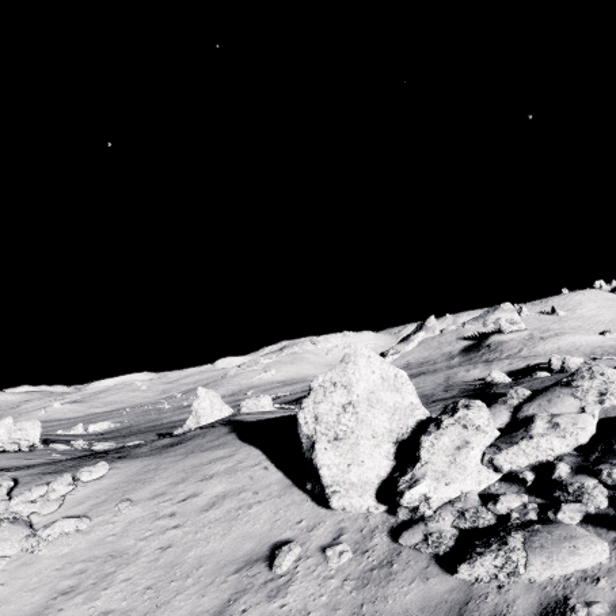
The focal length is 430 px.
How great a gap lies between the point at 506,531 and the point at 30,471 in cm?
1718

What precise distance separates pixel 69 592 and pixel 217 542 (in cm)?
308

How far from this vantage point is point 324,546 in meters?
7.82

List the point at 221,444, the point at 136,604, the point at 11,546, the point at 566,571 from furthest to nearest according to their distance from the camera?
the point at 221,444, the point at 11,546, the point at 136,604, the point at 566,571

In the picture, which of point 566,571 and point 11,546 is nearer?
point 566,571

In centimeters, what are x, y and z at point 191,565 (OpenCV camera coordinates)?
(-235, 534, 856)

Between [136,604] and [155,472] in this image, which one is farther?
[155,472]

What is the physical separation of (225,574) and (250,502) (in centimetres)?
243

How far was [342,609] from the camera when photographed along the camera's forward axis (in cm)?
617

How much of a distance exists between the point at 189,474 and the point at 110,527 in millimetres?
2547

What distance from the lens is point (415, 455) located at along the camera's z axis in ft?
28.2

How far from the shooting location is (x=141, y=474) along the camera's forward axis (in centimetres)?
1419

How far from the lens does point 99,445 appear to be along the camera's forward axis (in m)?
32.6

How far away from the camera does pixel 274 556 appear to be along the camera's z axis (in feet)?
26.2

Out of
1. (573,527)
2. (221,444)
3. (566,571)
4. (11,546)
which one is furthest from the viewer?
(221,444)

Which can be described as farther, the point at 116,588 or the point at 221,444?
the point at 221,444

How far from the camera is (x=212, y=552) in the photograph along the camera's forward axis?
875 centimetres

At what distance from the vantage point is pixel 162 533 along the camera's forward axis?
10066mm

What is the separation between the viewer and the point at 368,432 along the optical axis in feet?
32.2

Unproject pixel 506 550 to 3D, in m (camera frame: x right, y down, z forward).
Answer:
(2.91, 3.59, 5.81)

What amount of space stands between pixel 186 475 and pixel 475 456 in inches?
347

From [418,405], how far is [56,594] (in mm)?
8771

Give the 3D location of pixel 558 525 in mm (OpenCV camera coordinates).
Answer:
(3736, 3292, 5894)
